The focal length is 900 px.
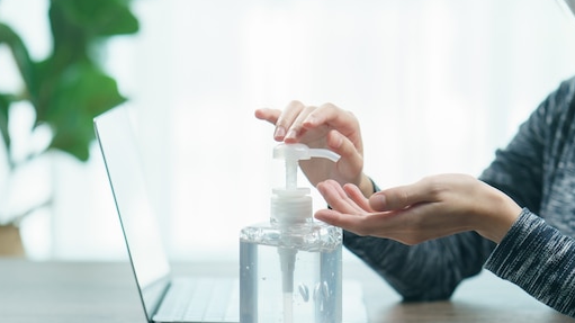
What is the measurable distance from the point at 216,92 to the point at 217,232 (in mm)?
468

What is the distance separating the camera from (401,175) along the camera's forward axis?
2.98 meters

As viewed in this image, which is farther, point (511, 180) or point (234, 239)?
point (234, 239)

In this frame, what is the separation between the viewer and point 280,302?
2.68 feet

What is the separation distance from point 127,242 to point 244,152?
207cm

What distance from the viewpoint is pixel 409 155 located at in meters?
2.97

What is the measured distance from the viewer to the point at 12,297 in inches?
44.3

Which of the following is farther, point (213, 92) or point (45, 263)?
point (213, 92)

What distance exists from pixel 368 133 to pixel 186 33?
0.68 m

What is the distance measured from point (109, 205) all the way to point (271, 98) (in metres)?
0.66

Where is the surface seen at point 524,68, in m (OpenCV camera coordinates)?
(0.78, -0.31, 2.94)

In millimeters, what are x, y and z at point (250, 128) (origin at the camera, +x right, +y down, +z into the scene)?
(-122, -108, 2975)

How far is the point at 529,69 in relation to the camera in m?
2.94

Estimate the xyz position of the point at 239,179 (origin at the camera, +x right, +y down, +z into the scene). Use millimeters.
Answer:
(-160, 60, 2985)

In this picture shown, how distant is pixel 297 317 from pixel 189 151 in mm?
2214

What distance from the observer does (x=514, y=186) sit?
4.22ft

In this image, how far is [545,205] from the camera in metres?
1.27

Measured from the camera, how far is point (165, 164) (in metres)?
2.99

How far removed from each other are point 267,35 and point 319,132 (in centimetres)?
200

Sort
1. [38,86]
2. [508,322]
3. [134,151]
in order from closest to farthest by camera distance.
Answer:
1. [508,322]
2. [134,151]
3. [38,86]

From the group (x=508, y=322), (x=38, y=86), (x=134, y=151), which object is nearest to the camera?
(x=508, y=322)

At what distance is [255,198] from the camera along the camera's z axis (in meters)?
3.00

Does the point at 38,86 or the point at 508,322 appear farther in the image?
the point at 38,86
